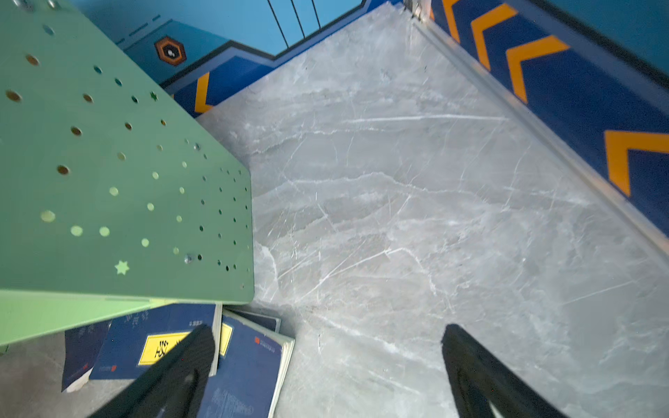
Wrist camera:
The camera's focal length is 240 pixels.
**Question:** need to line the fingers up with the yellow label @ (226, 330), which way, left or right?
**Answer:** Left.

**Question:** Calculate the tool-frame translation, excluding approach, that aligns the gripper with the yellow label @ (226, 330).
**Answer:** Left by 121 mm, down by 174 mm.

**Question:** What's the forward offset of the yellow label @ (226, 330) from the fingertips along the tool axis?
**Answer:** About 132 mm.

